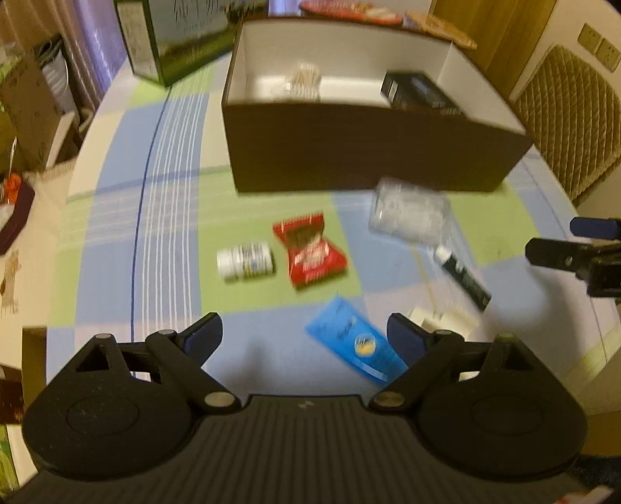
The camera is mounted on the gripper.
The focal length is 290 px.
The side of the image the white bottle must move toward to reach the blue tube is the right.
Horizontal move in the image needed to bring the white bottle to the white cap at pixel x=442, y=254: right.
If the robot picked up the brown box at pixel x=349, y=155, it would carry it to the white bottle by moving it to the left in the frame.
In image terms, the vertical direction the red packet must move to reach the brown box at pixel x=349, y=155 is up.
